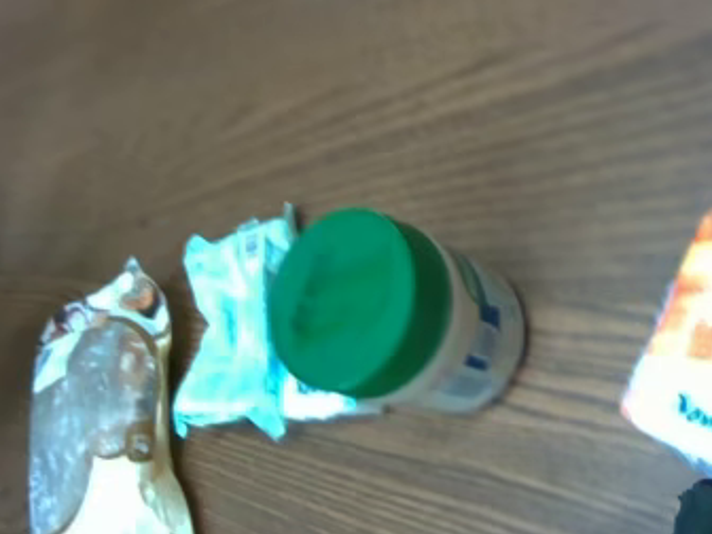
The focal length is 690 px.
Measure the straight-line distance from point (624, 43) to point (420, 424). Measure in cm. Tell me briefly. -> The segment joining point (624, 43) and point (420, 424) has a length of 18.5 cm.
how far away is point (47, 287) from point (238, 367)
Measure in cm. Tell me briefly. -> As the crow flies, point (238, 367) to point (47, 287) is 28.7 cm.
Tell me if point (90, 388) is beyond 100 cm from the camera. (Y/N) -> N
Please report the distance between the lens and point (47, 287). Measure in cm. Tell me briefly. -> Point (47, 287) lies at roughly 55.8 cm from the camera.
